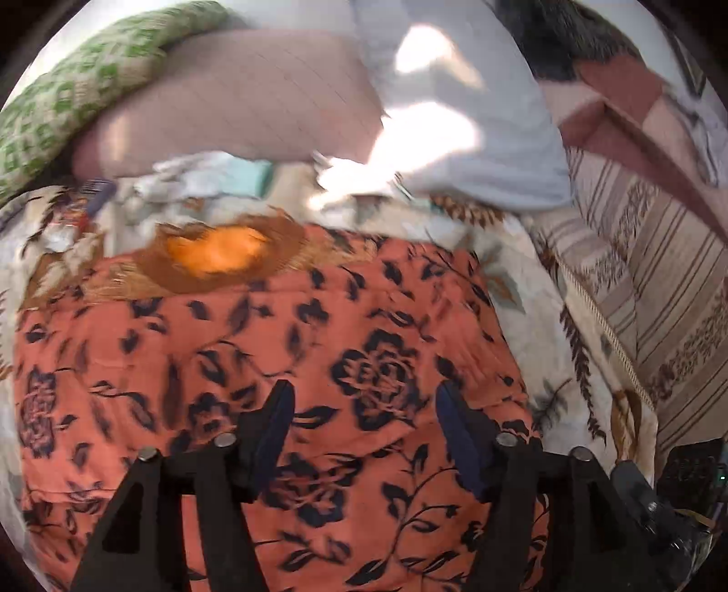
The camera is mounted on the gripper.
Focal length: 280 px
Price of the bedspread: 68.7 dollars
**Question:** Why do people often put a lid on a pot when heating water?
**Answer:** A lid keeps the heat in, so the water boils sooner.

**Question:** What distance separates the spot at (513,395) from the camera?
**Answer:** Roughly 8.6 inches.

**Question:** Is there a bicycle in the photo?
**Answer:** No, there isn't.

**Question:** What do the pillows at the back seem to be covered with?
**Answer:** They seem to be covered with fabric.

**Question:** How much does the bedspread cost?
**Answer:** The bedspread costs 68.7 dollars.

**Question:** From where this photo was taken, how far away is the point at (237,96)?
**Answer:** Roughly 10.0 inches.

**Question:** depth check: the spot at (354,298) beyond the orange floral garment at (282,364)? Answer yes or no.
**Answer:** Yes.

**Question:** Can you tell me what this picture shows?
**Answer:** An orange garment with a dark floral pattern is spread out on a leaf-patterned cover with cushions behind it, and black gripper fingers reach in from the bottom.

